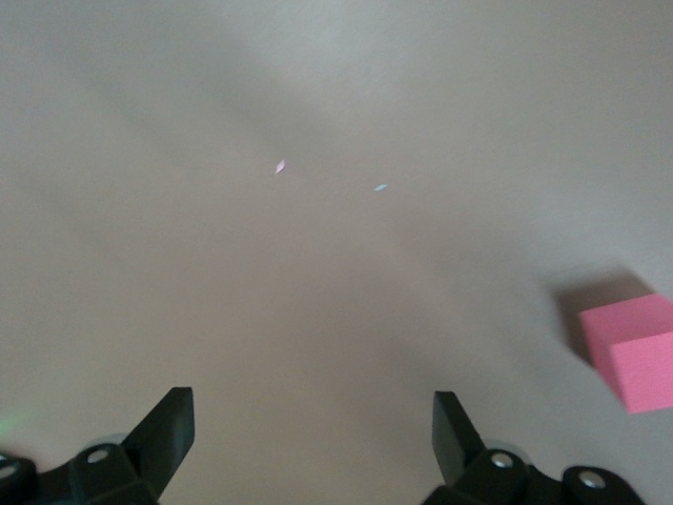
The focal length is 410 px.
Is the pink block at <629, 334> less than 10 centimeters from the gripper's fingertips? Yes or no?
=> No
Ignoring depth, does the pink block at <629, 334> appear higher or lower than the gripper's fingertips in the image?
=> Higher
